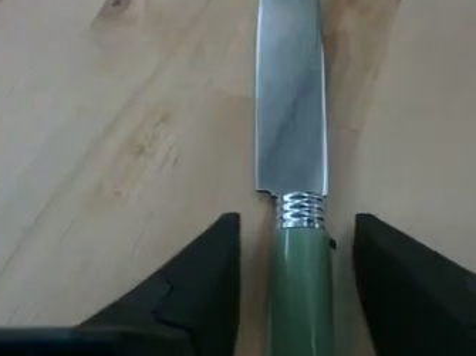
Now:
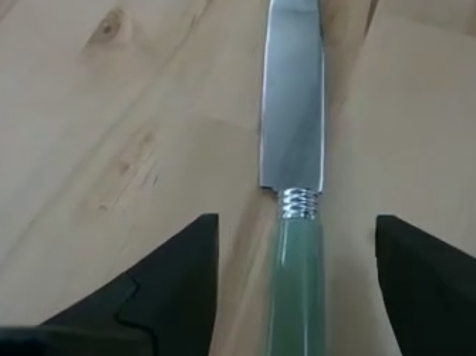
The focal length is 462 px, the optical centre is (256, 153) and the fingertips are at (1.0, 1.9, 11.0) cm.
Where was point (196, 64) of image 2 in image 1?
[215, 37]
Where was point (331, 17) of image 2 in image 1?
out of view
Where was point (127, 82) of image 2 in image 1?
[140, 59]
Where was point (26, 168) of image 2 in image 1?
[33, 153]
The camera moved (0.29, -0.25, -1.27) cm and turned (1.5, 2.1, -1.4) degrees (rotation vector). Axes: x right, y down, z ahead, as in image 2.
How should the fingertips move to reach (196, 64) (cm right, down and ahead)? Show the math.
Same point in image 1: (215, 37)
Lens distortion: small
With the camera's turn undone = (215, 37) rotated by (-1.5, -2.1, 1.4) degrees = (201, 48)
Shift in y = 48 − 64 = -16 px
Pixels from centre = 48 − 153 = -105 px
Depth = (focal length × move down − pixels from centre × move ahead) / shift = (462 × (-0.25) − (-105) × (-1.27)) / (-16) = (-115.5 − 133.35) / (-16) = -248.85 / (-16) = 15.6 cm
Right of the camera = (x − centre x) × depth / focal length = (196 − 256) × 15.6 / 462 = -2.0 cm
Down from the camera = (y − centre y) × depth / focal length = (64 − 153) × 15.6 / 462 = -3.0 cm
Offset = (right, down, depth) − fingertips = (-2.0, -3.0, 15.6) − (1.0, 1.9, 11.0) = (-3.0, -4.9, 4.6) cm
Between the fingers? no
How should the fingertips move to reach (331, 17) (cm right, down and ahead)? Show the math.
Same point in image 1: out of view, so can't triangulate
Depth ≈ 16.3 cm
Right of the camera = (x − centre x) × depth / focal length = (331 − 256) × 16.3 / 462 = 2.6 cm
Down from the camera = (y − centre y) × depth / focal length = (17 − 153) × 16.3 / 462 = -4.8 cm
Offset = (right, down, depth) − fingertips = (2.6, -4.8, 16.3) − (1.0, 1.9, 11.0) = (1.6, -6.7, 5.3) cm
Between the fingers? no
